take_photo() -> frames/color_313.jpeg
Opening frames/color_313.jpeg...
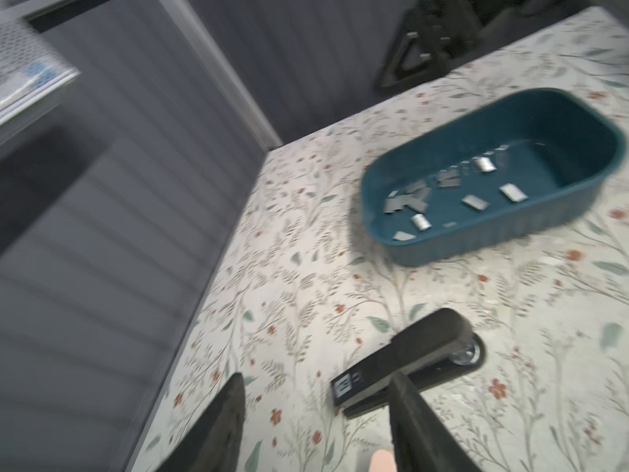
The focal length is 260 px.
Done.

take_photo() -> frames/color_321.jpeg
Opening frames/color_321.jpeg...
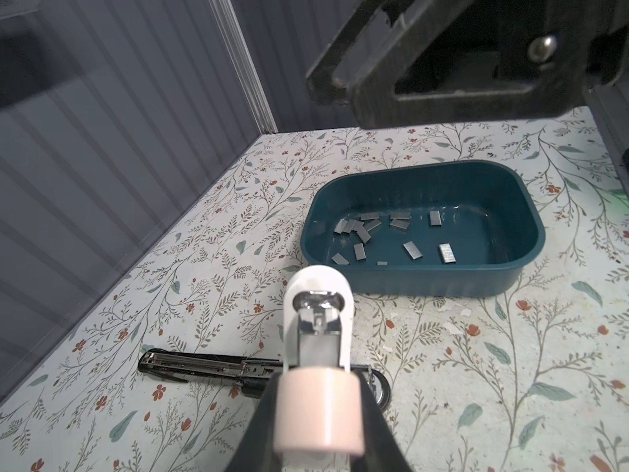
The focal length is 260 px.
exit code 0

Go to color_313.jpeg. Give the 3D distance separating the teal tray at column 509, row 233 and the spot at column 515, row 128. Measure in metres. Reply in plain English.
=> The distance separating the teal tray at column 509, row 233 and the spot at column 515, row 128 is roughly 0.160 meters.
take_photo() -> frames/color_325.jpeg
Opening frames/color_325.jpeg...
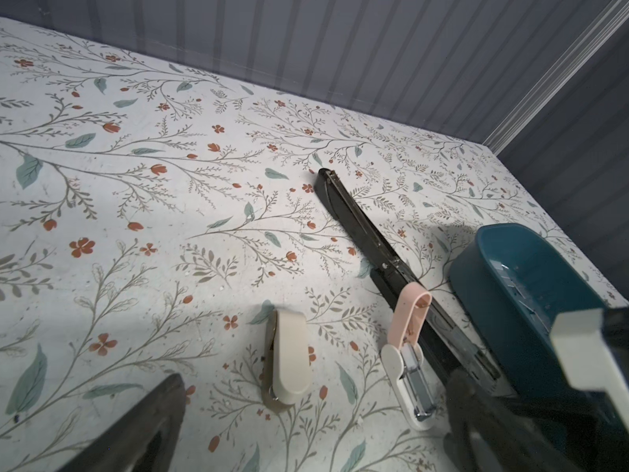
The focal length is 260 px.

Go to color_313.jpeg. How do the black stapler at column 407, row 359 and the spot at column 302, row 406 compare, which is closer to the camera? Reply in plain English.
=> Comparing the black stapler at column 407, row 359 with the spot at column 302, row 406, the nearer to the camera is the black stapler at column 407, row 359.
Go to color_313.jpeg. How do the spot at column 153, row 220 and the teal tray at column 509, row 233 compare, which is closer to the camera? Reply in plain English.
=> Of the two, the spot at column 153, row 220 and the teal tray at column 509, row 233, the one nearest the camera is the teal tray at column 509, row 233.
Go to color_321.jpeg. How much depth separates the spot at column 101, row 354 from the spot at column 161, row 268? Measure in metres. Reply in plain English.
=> Relative to the spot at column 101, row 354, the spot at column 161, row 268 is further back by 0.099 meters.
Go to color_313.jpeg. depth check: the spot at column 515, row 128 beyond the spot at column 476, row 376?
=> yes
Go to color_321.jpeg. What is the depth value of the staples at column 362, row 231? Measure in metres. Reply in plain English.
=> Relative to the camera, the staples at column 362, row 231 sit at a depth of 0.385 meters.
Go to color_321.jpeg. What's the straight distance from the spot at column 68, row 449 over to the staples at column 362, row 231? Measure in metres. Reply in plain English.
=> Measured point to point, the spot at column 68, row 449 and the staples at column 362, row 231 are 0.425 meters apart.
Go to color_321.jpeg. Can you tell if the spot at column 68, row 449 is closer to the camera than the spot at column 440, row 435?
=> no
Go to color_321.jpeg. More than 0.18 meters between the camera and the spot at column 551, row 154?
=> yes
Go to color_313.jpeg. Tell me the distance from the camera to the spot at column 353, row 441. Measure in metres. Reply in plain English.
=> The range from the camera to the spot at column 353, row 441 is 0.263 meters.
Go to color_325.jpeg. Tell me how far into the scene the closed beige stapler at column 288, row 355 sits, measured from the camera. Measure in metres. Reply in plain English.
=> The range from the camera to the closed beige stapler at column 288, row 355 is 0.182 meters.
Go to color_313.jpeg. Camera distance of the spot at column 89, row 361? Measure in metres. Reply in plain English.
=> From the lens, the spot at column 89, row 361 is about 0.400 meters away.
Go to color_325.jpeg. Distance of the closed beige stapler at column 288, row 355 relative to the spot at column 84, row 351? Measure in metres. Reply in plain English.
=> The distance of the spot at column 84, row 351 from the closed beige stapler at column 288, row 355 is about 0.134 meters.
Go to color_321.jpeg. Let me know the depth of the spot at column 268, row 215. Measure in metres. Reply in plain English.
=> The spot at column 268, row 215 has a depth from the camera of 0.498 meters.
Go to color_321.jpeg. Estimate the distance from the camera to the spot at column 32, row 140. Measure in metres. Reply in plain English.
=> The spot at column 32, row 140 lies at roughly 0.400 meters from the camera.
